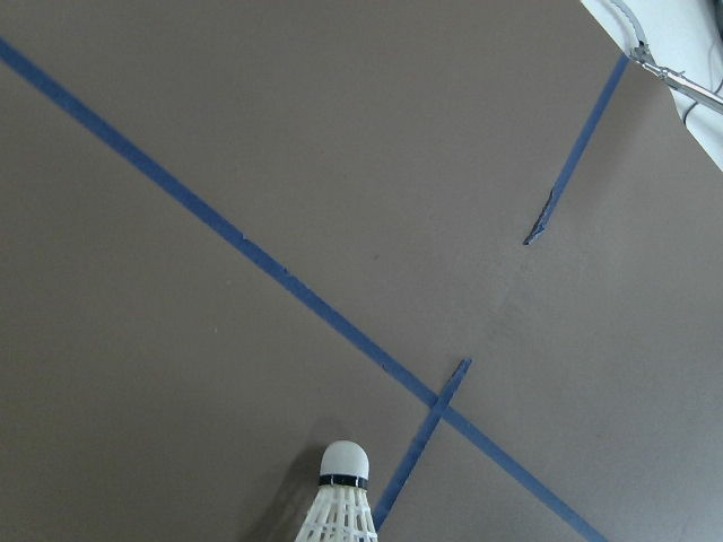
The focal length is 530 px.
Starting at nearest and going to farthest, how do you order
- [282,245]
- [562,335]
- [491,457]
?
[282,245], [491,457], [562,335]

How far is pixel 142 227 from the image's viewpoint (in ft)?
0.943

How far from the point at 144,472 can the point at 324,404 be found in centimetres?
10.2

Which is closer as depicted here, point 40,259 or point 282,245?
point 40,259

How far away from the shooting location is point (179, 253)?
293 mm

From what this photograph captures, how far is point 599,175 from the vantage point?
1.518ft

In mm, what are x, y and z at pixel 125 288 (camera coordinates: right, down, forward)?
(-123, 4, 278)

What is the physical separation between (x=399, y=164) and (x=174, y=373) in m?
0.202

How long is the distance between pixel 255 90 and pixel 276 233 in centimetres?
9.2

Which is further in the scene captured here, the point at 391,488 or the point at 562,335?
the point at 562,335

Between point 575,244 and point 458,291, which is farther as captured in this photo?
point 575,244

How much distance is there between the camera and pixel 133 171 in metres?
0.291

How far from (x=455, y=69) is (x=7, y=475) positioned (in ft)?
1.263

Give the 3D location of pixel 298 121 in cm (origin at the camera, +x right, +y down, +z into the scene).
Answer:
(-4.0, -10.3, 34.3)

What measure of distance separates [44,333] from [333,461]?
165mm

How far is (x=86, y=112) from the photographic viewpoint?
28.6cm

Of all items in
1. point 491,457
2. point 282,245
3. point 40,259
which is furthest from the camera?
point 491,457

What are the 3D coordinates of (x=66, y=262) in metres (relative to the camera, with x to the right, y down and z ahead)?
(-0.149, -0.009, 0.268)

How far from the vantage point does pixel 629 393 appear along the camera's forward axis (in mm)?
430

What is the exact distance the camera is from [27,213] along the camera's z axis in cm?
26.4

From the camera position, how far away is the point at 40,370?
254mm

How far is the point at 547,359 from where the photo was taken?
398 millimetres

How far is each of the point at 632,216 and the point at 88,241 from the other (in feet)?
1.416
